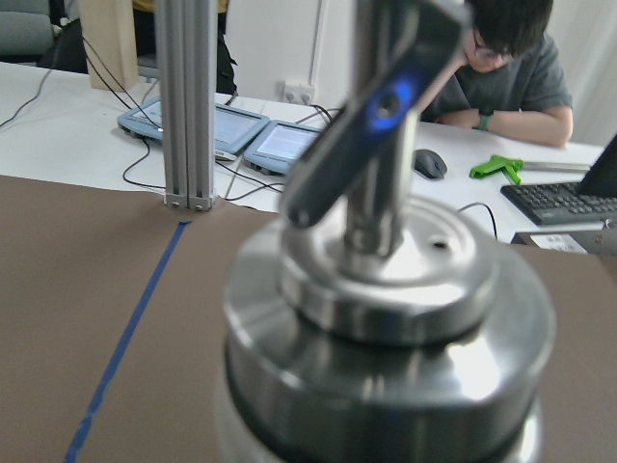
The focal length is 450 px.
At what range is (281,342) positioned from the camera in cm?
12.0

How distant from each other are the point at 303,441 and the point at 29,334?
43.0 centimetres

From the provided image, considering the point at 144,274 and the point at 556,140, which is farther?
the point at 556,140

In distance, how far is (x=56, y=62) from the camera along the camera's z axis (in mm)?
1295

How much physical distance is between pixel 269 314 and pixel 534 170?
114.2cm

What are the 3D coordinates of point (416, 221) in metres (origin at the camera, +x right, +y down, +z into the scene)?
(0.034, -0.003, 0.141)

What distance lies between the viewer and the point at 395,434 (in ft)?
0.366

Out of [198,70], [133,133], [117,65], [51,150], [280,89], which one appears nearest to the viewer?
[198,70]

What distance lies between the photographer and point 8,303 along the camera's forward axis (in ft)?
1.545

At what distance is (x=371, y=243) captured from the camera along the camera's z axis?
126 millimetres

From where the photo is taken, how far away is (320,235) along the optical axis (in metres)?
0.133

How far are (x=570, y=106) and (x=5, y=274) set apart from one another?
4.354ft

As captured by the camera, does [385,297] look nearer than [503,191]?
Yes

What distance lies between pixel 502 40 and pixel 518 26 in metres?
0.042

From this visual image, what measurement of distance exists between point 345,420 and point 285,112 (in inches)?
45.17

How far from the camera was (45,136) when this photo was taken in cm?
95.9

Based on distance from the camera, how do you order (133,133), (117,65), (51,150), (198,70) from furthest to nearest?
(117,65)
(133,133)
(51,150)
(198,70)

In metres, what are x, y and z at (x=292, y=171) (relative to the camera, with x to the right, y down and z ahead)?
(-0.005, -0.016, 0.120)

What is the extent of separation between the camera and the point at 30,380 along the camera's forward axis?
40.5 centimetres

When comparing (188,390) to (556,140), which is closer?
(188,390)

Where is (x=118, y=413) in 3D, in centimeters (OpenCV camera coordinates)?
(-16.8, 16.1, 39.1)

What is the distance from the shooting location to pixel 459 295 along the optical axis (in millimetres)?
115

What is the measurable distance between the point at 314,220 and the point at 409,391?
1.93 inches
